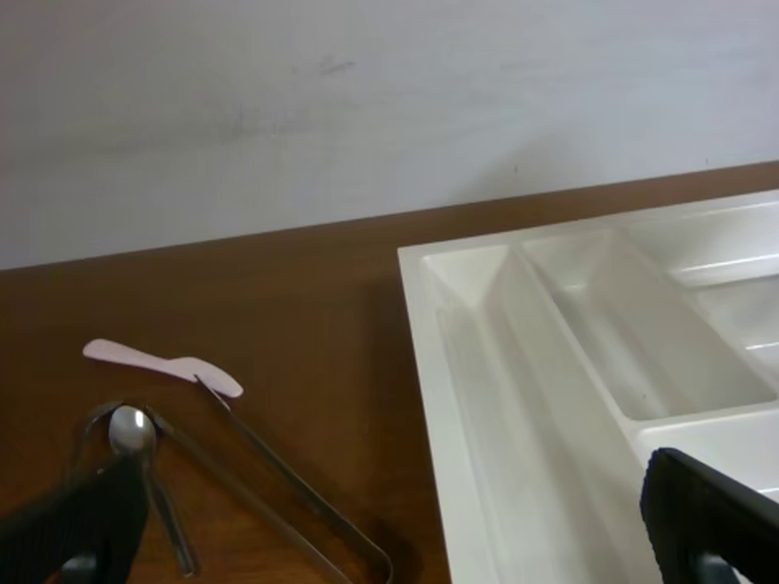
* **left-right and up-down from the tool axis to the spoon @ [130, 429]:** 17.5 cm left, 15.8 cm down
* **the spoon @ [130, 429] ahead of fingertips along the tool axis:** 19.7 cm
